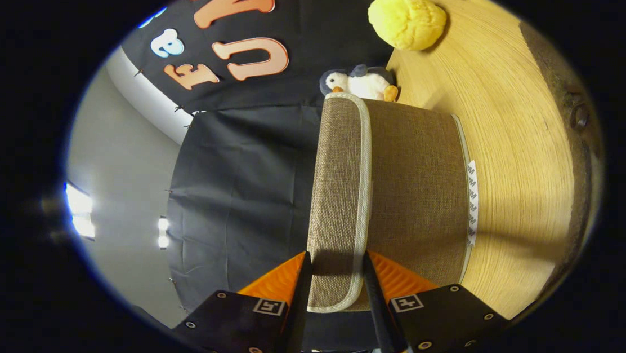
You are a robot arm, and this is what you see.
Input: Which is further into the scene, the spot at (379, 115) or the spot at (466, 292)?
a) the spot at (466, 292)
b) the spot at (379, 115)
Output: b) the spot at (379, 115)
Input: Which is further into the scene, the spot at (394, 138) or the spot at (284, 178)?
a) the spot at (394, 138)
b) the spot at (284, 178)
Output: b) the spot at (284, 178)
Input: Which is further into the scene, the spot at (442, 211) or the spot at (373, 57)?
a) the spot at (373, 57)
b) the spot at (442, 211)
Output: a) the spot at (373, 57)
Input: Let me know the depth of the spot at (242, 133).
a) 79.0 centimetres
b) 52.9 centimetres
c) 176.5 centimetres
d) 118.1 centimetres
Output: d) 118.1 centimetres
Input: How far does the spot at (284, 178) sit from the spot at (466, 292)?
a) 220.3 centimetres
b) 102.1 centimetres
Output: b) 102.1 centimetres
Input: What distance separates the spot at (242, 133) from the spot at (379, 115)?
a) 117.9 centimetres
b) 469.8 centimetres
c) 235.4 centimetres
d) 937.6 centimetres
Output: a) 117.9 centimetres
